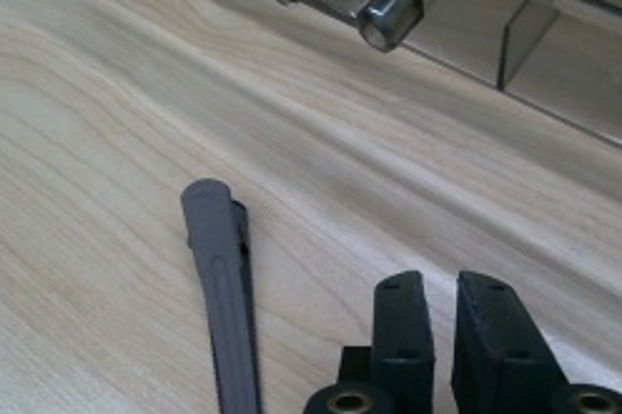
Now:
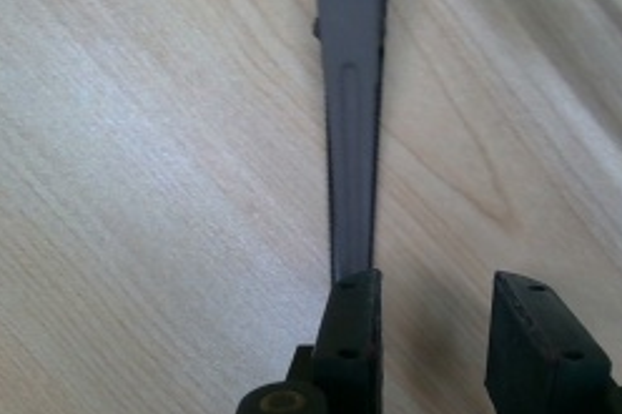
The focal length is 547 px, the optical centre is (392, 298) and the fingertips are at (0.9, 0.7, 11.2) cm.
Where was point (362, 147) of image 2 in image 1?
[238, 318]
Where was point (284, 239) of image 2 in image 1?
out of view
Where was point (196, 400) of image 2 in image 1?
out of view
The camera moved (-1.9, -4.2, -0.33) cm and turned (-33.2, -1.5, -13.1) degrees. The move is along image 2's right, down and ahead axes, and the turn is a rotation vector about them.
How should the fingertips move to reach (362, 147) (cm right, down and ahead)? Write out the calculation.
Same point in image 1: (238, 318)
Lens distortion: small
Corrected for the turn = (238, 318) rotated by (33.2, 1.5, 13.1) degrees = (267, -72)
Disparity in y = -72 - 147 = -219 px
Pixels from centre = -72 - 298 = -370 px
Depth = (focal length * move down - pixels from centre * move ahead) / disparity = (547 * (-4.2) - (-370) * (-0.33)) / (-219) = (-2297.4 - 122.1) / (-219) = -2419.5 / (-219) = 11.0 cm
Right of the camera = (x - centre x) * depth / focal length = (362 - 392) * 11.0 / 547 = -0.6 cm
Down from the camera = (y - centre y) * depth / focal length = (147 - 298) * 11.0 / 547 = -3.0 cm
From the fingertips = (right, down, depth) - fingertips = (-0.6, -3.0, 11.0) - (0.9, 0.7, 11.2) = (-1.5, -3.7, -0.2) cm
Between the fingers? no
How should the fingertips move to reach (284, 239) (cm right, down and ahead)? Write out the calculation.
Same point in image 1: out of view, so can't triangulate
Depth ≈ 12.0 cm
Right of the camera = (x - centre x) * depth / focal length = (284 - 392) * 12.0 / 547 = -2.4 cm
Down from the camera = (y - centre y) * depth / focal length = (239 - 298) * 12.0 / 547 = -1.3 cm
From the fingertips = (right, down, depth) - fingertips = (-2.4, -1.3, 12.0) - (0.9, 0.7, 11.2) = (-3.3, -2.0, 0.8) cm
Between the fingers? maybe
